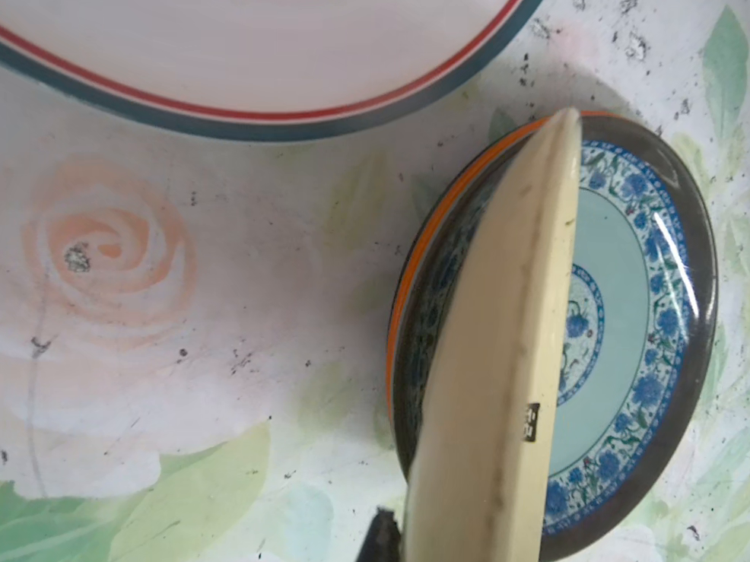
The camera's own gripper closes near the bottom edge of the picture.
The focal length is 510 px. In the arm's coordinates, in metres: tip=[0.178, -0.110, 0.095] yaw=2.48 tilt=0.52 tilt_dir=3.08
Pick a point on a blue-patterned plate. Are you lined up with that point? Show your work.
Blue-patterned plate: pixel (644, 269)
Where the gripper would land: (309, 367)
Error right in the picture ≈ 0.137 m
Error up in the picture ≈ 0.021 m
Picture right, in the arm's axes = (cos(yaw), sin(yaw)) = (cos(2.48), sin(2.48)) = (-0.789, 0.614)
Picture up, in the arm's axes = (-sin(yaw), cos(yaw)) = (-0.614, -0.789)
Move = error right * picture right + error up * picture up = 0.137 * (-0.789, 0.614) + 0.021 * (-0.614, -0.789) = (-0.121, 0.068) m
Goal = tip + move = (0.178, -0.110) + (-0.121, 0.068) = (0.057, -0.042) m
Length of the move = sqrt((-0.121)^2 + 0.068^2) = 0.139 m
Lined up (within 0.02 m)? 0.139 >= 0.02, so no
